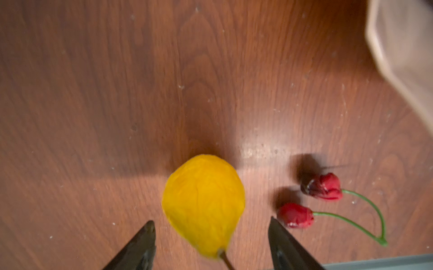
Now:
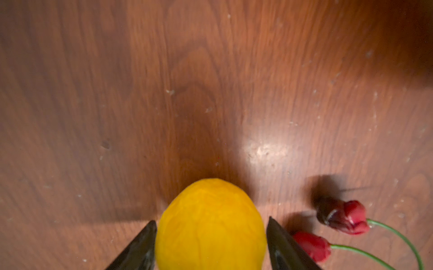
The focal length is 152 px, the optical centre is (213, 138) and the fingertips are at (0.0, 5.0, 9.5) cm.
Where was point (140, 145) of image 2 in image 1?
[159, 128]
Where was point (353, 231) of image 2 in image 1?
[327, 196]
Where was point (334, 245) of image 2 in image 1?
[315, 212]
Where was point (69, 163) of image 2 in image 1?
[107, 141]
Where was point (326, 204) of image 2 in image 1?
[306, 177]
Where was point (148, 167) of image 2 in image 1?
[164, 146]
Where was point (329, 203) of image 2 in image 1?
[309, 176]
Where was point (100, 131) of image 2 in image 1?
[130, 117]
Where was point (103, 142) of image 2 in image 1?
[132, 126]
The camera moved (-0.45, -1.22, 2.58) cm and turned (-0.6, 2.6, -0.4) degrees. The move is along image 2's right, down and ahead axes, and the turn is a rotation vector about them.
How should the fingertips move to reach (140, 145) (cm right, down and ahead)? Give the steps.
Same point in image 1: (159, 128)
Lens distortion: small
Corrected for the turn = (159, 128) rotated by (0.6, -2.6, 0.4) degrees = (151, 126)
Shift in y = 126 - 145 = -19 px
Pixels from centre = 126 - 138 = -12 px
Depth = (focal length × move down - pixels from centre × move ahead) / shift = (152 × (-1.22) - (-12) × 2.58) / (-19) = (-185.44 - (-30.96)) / (-19) = -154.48 / (-19) = 8.1 cm
Right of the camera = (x - centre x) × depth / focal length = (140 - 213) × 8.1 / 152 = -3.9 cm
Down from the camera = (y - centre y) × depth / focal length = (145 - 138) × 8.1 / 152 = 0.4 cm
Offset = (right, down, depth) - fingertips = (-3.9, 0.4, 8.1) - (0.0, 5.0, 9.5) = (-3.9, -4.6, -1.4) cm
Between the fingers? no
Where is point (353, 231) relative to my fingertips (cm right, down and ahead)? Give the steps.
Same point in image 1: (327, 196)
Lens distortion: small
Corrected for the turn = (327, 196) rotated by (0.6, -2.6, 0.4) degrees = (316, 193)
Shift in y = 193 - 231 = -38 px
Pixels from centre = 193 - 138 = 55 px
Depth = (focal length × move down - pixels from centre × move ahead) / shift = (152 × (-1.22) - 55 × 2.58) / (-38) = (-185.44 - 141.9) / (-38) = -327.34 / (-38) = 8.6 cm
Right of the camera ≈ 8.0 cm
Down from the camera ≈ 5.0 cm
Offset = (right, down, depth) - fingertips = (8.0, 5.0, 8.6) - (0.0, 5.0, 9.5) = (8.0, 0.0, -0.9) cm
Between the fingers? no
